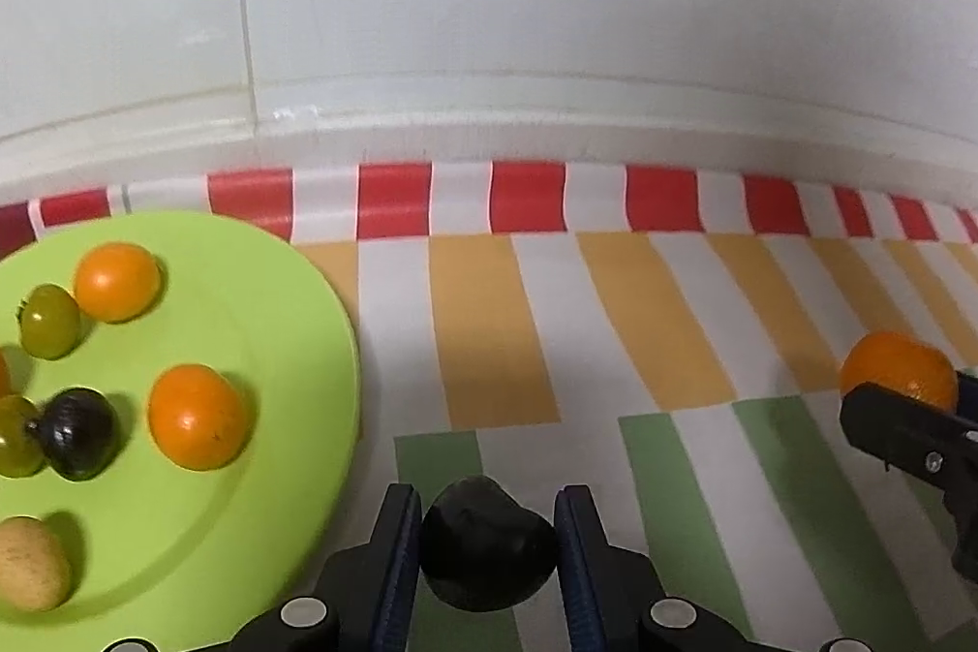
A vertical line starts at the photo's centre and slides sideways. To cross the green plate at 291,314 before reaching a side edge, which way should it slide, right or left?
left

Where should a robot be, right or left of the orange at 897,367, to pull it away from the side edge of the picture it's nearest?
left

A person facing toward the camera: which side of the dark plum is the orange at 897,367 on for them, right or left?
left

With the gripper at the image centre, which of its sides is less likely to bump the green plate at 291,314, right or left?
right

